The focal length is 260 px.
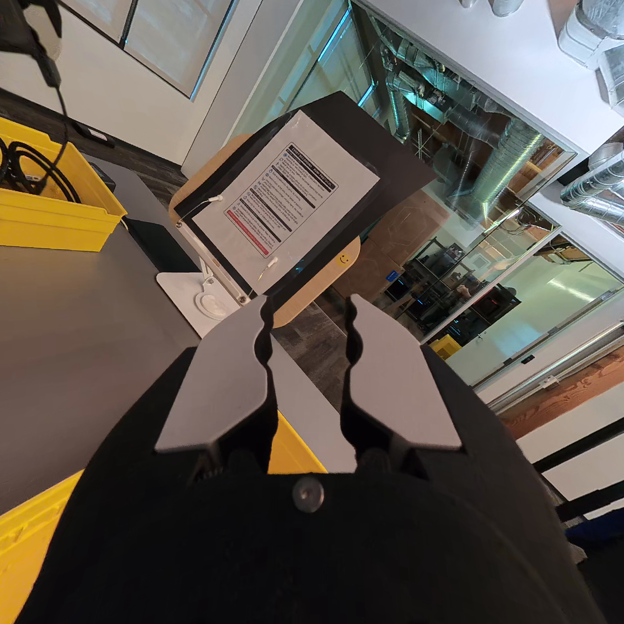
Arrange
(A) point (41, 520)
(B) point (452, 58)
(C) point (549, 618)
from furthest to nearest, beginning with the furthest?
(B) point (452, 58) > (A) point (41, 520) > (C) point (549, 618)

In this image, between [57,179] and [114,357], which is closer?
[114,357]

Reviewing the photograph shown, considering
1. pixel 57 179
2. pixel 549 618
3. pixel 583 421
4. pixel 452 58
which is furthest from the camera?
pixel 583 421

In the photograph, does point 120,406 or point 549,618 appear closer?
point 549,618

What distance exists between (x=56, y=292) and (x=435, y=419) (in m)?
0.525

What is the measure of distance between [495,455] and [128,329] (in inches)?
19.61

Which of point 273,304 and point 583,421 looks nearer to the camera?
point 273,304

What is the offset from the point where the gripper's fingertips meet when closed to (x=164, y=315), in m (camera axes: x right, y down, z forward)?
(-0.277, 0.013, 0.350)

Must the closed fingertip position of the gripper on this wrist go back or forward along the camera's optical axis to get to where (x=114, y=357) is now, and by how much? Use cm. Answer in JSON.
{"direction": "forward", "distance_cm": 23.4}

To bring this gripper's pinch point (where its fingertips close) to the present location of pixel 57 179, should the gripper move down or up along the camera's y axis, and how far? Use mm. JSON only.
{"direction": "up", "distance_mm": 226}

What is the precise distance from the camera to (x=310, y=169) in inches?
18.11

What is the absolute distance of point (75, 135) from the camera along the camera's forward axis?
2258 millimetres

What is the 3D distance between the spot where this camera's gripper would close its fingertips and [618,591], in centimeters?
124.7

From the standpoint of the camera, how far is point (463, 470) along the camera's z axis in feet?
0.188

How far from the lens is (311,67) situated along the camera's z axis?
3.652m

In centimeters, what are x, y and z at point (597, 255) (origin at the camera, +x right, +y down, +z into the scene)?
(320.1, -62.8, 293.2)

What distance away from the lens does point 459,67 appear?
220.1 centimetres

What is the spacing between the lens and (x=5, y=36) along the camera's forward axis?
0.826 feet

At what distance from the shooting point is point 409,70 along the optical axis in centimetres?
344.2

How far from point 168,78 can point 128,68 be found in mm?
391

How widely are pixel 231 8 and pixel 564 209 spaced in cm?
405.6

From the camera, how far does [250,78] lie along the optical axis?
9.127ft

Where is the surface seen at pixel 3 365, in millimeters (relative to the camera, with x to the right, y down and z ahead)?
(-345, 59, 293)

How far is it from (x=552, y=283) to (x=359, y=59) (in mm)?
4545

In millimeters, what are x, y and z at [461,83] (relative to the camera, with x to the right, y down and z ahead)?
(1626, -2488, 2844)

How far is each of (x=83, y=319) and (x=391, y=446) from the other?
48.3 cm

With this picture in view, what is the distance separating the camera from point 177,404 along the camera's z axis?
7.3 cm
